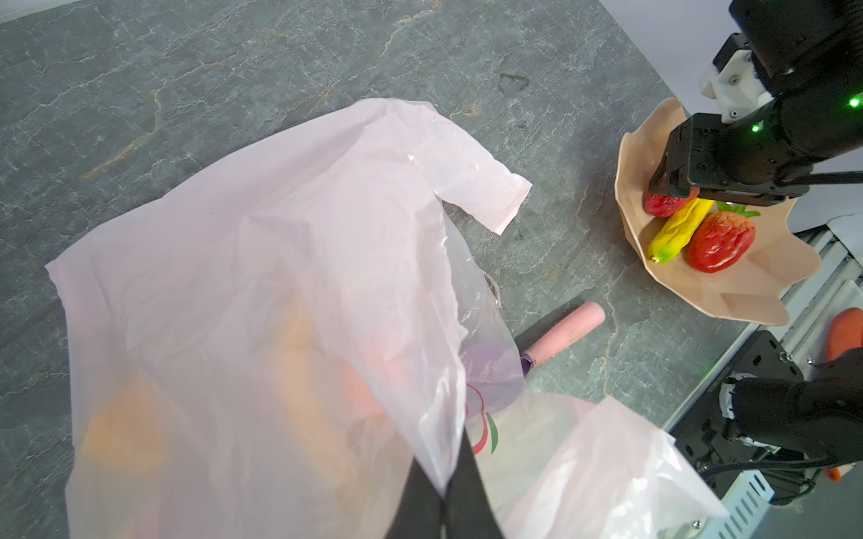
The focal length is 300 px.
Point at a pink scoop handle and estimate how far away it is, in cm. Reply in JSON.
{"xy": [582, 320], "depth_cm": 31.4}
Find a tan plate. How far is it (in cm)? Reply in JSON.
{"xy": [738, 293], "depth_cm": 34.7}
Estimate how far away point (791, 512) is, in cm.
32.8
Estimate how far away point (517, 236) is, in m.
0.348
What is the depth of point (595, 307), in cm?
32.0
